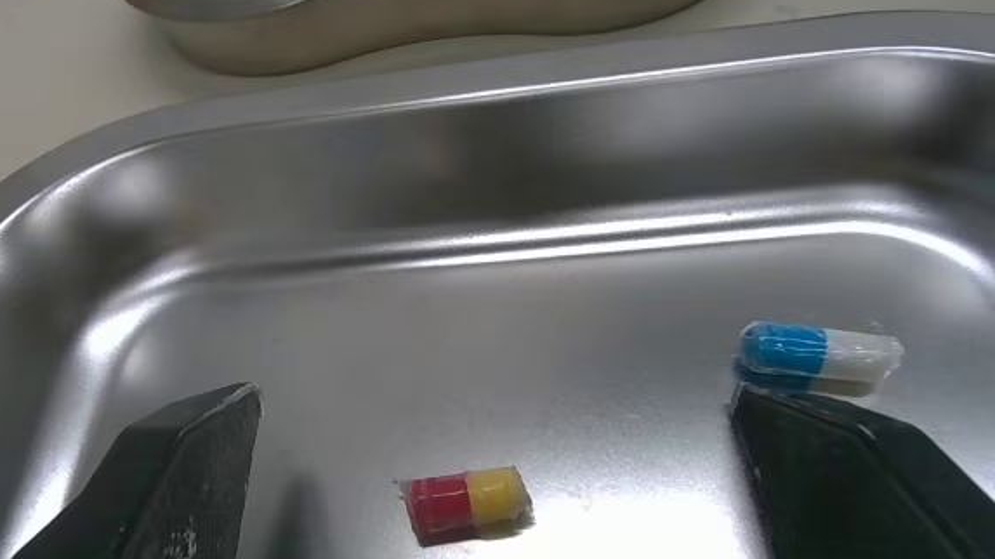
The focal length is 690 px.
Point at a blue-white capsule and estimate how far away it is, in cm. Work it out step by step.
Pixel: (773, 348)
Edges: (740, 345), (899, 361)
Apparent size = sqrt((899 - 740)^2 + (361 - 345)^2) = 160 px
True size ≈ 2.3 cm
Depth = focal length * true size / apparent size = 690 * 2.3 / 160 = 9.9 cm
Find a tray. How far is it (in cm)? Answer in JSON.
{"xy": [506, 261], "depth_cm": 12.8}
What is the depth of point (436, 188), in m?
0.127
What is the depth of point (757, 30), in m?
0.116
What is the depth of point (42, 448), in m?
0.120
